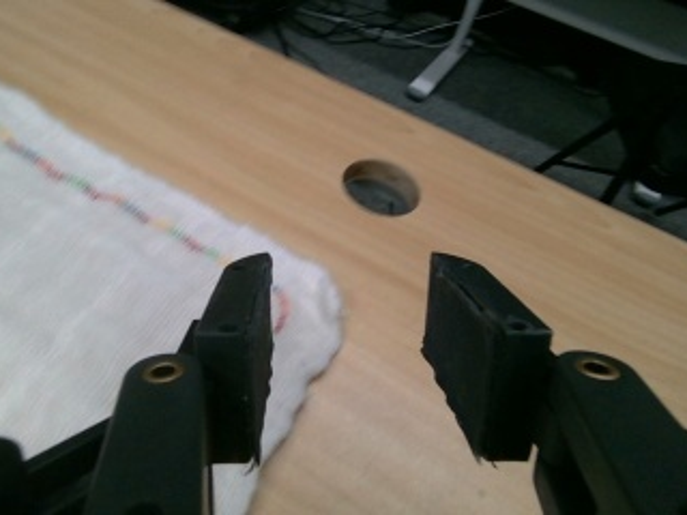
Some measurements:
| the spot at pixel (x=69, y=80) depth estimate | 28.8 centimeters |
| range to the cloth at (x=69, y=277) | 20.7 centimeters |
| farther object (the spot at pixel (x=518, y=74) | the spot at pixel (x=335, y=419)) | the spot at pixel (x=518, y=74) |
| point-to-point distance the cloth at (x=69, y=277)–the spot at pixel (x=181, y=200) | 7.0 centimeters |
